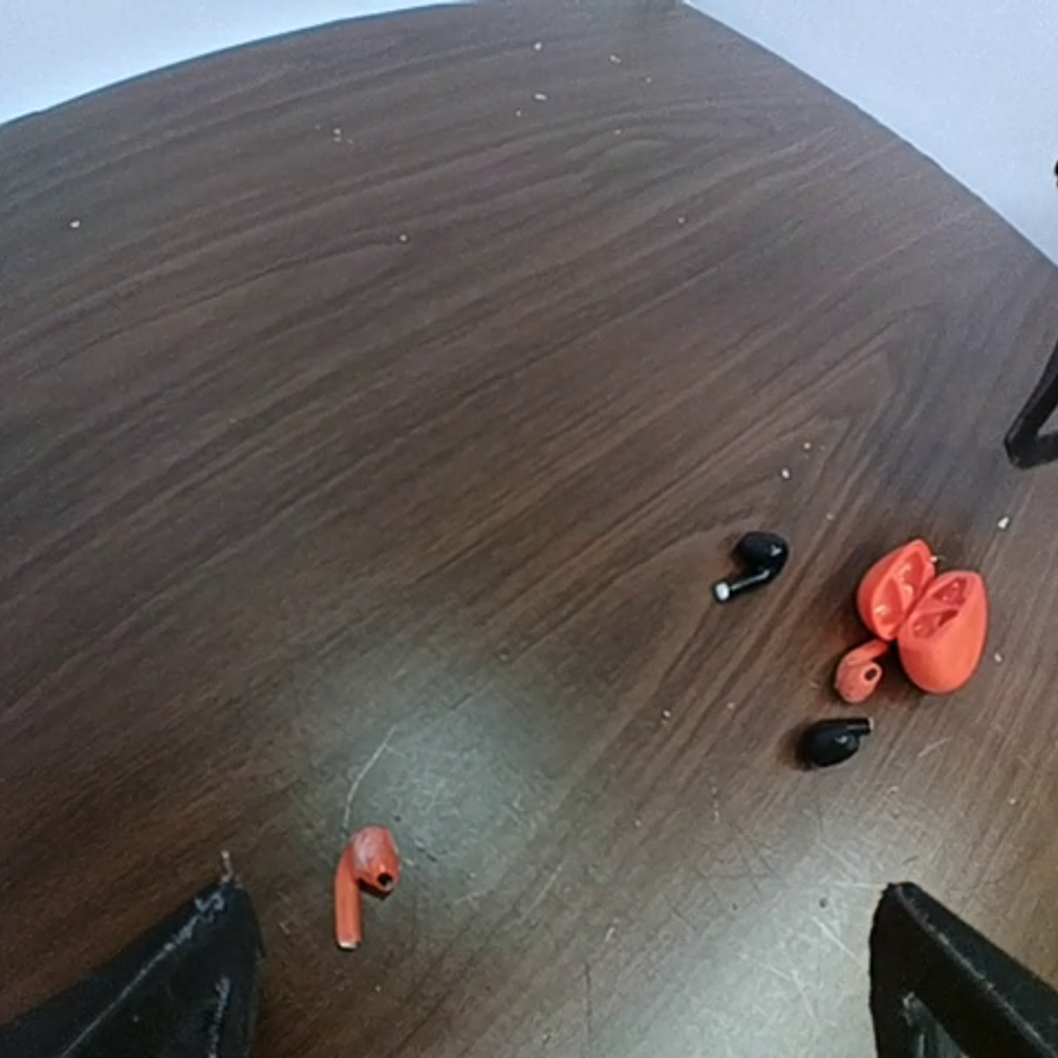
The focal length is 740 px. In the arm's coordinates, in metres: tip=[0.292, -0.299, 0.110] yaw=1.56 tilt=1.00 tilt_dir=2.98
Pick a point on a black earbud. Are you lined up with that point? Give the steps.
Black earbud: pixel (761, 552)
Where the gripper would land, going straight down: (476, 949)
Gap right in the picture ≈ 0.090 m
Gap up in the picture ≈ 0.129 m
Picture right, in the arm's axes = (cos(yaw), sin(yaw)) = (cos(1.56), sin(1.56)) = (0.011, 1.000)
Picture up, in the arm's axes = (-sin(yaw), cos(yaw)) = (-1.000, 0.011)
Move = gap right × picture right + gap up × picture up = 0.090 × (0.011, 1.000) + 0.129 × (-1.000, 0.011) = (-0.128, 0.091) m
Target = tip + move = (0.292, -0.299) + (-0.128, 0.091) = (0.164, -0.208) m
Length of the move = √((-0.128)² + 0.091²) = 0.157 m
Lined up (within 0.02 m)? 0.157 ≥ 0.02, so no
